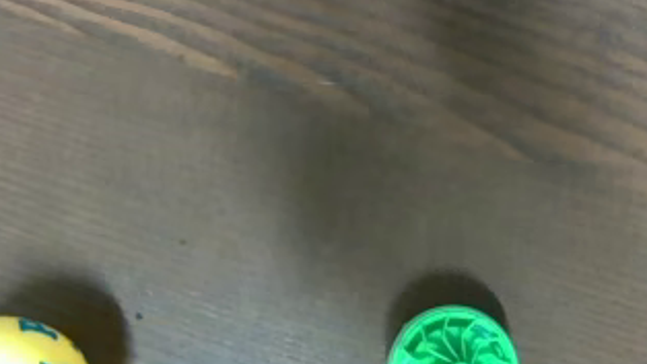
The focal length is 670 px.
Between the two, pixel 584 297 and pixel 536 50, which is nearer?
pixel 584 297

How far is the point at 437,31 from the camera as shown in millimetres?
312

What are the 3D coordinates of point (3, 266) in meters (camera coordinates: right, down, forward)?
(-0.134, 0.036, 0.291)

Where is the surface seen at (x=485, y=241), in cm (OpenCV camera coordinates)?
(7.2, 2.6, 29.1)

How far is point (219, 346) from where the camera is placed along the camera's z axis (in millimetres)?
282

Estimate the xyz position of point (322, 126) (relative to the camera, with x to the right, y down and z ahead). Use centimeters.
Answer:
(0.0, -2.5, 30.2)

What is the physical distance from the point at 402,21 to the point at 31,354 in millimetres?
207

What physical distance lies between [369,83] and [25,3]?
0.161 meters

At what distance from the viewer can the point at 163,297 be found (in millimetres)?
287

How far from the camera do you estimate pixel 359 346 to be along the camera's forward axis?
0.282 metres

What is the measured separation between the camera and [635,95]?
30.5cm

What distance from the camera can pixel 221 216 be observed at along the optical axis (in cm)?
29.4

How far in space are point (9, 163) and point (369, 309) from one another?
16.9 centimetres

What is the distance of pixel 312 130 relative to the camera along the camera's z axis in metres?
0.302

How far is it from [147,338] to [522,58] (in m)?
0.209

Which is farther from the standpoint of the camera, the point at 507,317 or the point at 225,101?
the point at 225,101

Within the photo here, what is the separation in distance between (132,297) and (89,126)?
7.8 centimetres

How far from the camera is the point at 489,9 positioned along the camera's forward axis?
31.4 centimetres

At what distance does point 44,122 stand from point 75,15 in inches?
2.04

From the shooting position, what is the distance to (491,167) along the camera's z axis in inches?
11.72
